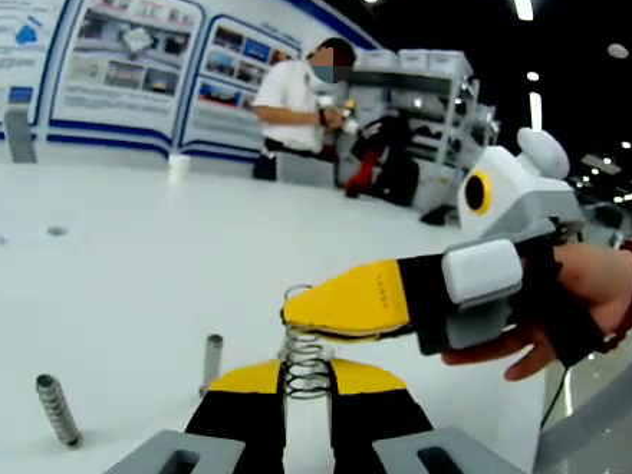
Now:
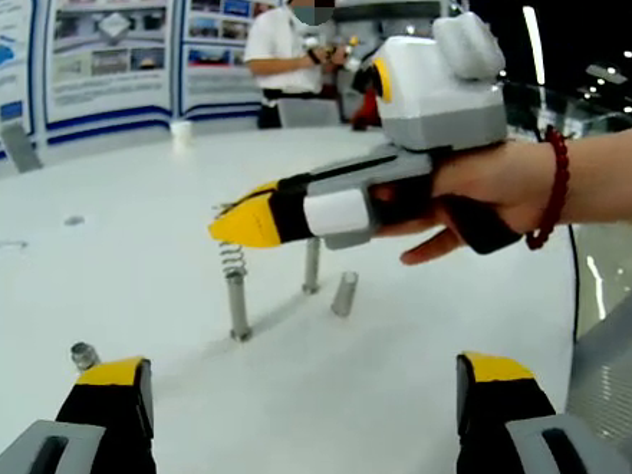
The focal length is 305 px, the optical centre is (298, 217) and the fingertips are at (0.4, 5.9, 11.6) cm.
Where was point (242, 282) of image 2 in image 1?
[220, 346]
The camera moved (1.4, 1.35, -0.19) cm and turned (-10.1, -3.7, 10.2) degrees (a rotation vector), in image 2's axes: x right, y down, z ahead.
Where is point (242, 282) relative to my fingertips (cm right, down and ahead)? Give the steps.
Match in image 1: (220, 346)
Lens distortion: too large to triangulate
Depth ≈ 20.0 cm
Right of the camera ≈ -3.8 cm
Down from the camera ≈ 4.4 cm
Offset = (right, down, depth) − fingertips = (-3.8, 4.4, 20.0) − (0.4, 5.9, 11.6) = (-4.2, -1.5, 8.4) cm
Would closing now pinch that exact spot? no
